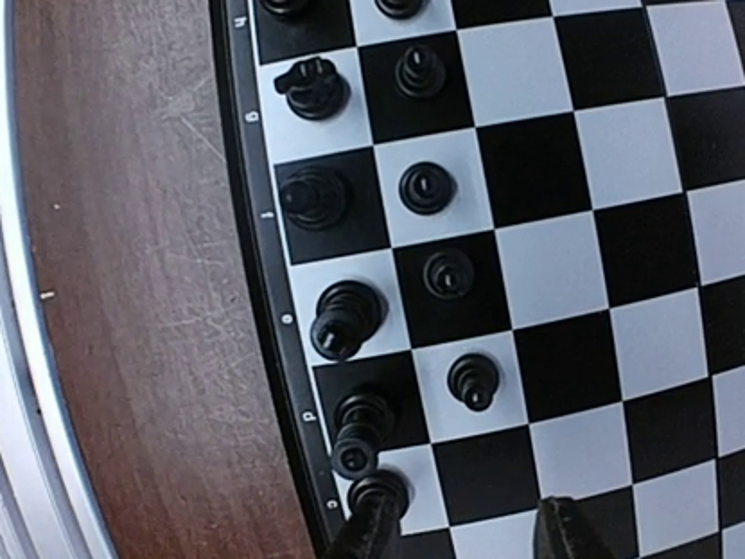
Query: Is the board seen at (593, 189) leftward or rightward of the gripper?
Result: right
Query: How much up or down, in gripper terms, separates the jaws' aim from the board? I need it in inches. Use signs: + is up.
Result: +0.6
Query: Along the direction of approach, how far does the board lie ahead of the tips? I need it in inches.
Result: 4.4
